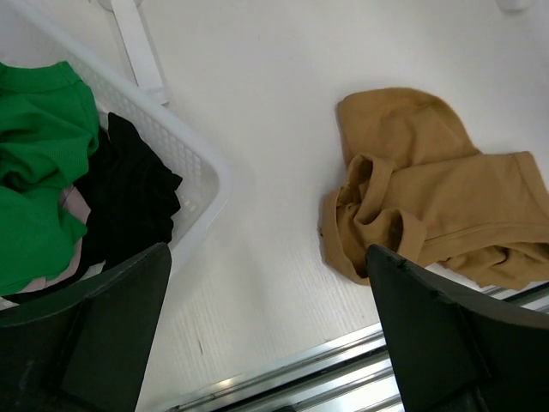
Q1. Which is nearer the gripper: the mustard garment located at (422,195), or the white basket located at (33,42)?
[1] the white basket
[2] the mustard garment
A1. [2] the mustard garment

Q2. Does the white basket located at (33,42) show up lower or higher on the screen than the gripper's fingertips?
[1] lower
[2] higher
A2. [2] higher

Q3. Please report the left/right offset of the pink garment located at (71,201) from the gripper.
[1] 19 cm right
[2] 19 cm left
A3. [2] 19 cm left

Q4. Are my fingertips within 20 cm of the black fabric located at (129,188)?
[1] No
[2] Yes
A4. [1] No

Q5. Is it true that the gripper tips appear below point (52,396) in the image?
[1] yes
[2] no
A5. [2] no

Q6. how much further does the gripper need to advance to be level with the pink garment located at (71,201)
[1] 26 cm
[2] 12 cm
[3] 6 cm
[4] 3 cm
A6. [2] 12 cm

